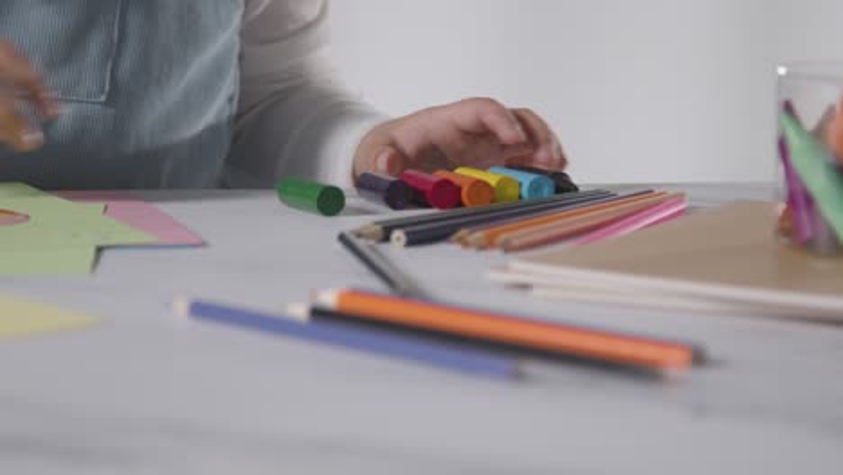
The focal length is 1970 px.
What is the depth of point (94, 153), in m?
1.27
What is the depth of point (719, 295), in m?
0.80
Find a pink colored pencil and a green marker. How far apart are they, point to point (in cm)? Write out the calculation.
Pink colored pencil: pixel (634, 222), depth ~ 97.8 cm
Green marker: pixel (310, 197), depth ~ 105.0 cm
Offset in the image plane ~ 16.5 cm
Depth offset = 105.0 - 97.8 = 7.2 cm
Straight-line distance = sqrt(offset in the image plane**2 + depth offset**2) = sqrt(16.5**2 + 7.2**2) = 18.0 cm
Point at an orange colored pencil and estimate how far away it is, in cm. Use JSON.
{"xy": [510, 330], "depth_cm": 74.6}
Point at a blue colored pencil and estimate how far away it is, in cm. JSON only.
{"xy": [353, 339], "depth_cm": 75.2}
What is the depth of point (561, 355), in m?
0.73
